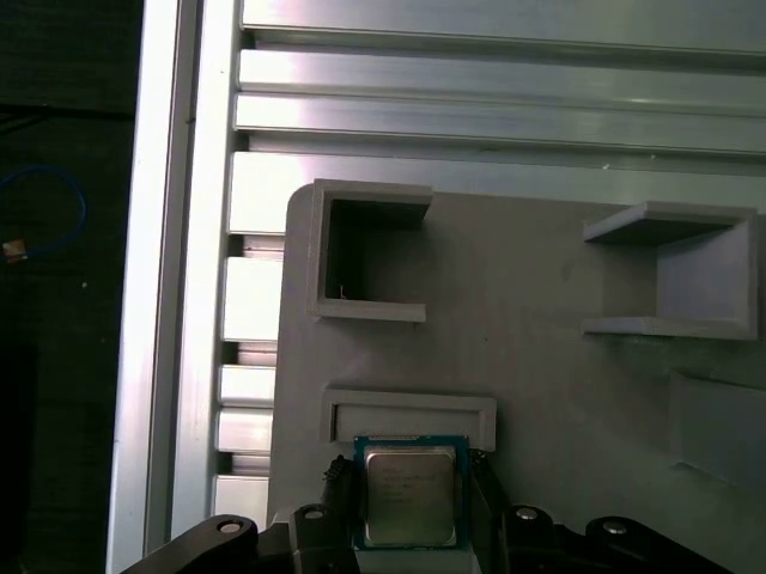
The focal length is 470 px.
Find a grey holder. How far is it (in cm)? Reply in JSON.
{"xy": [687, 262], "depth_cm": 15.6}
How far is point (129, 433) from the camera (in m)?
0.172
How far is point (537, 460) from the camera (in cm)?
16.8
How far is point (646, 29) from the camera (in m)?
0.185
